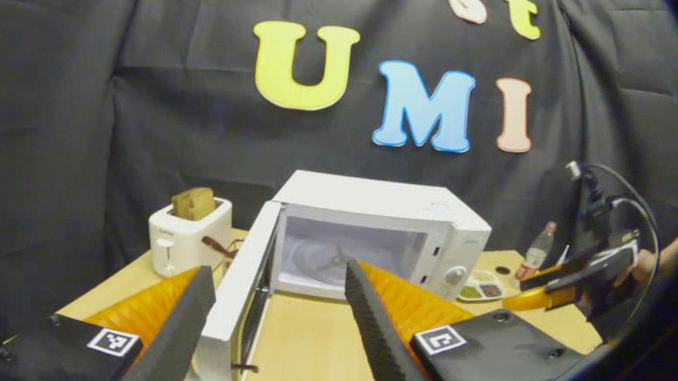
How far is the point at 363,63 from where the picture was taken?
87.5 centimetres

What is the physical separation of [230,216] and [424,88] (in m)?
0.787

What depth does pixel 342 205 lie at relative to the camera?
0.549 metres

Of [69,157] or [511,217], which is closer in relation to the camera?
[69,157]

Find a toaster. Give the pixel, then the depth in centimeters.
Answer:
(191, 234), 51.3 centimeters

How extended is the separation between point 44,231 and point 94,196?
25.2 cm

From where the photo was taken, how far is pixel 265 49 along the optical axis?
80.3cm

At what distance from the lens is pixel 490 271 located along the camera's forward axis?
78.9 centimetres

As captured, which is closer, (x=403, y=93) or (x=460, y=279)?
(x=460, y=279)

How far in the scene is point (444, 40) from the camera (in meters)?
0.868

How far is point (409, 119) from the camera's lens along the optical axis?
937mm

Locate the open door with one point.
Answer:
(239, 304)

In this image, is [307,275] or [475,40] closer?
[307,275]

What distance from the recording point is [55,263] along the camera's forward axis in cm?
54.0

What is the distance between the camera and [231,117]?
83.4cm

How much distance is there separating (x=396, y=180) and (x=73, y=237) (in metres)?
1.129

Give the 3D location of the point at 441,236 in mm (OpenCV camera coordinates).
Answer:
(208, 109, 545)

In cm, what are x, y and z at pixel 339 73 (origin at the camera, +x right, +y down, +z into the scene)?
(1.2, -43.4, 86.8)

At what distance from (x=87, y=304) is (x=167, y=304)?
20.86 inches
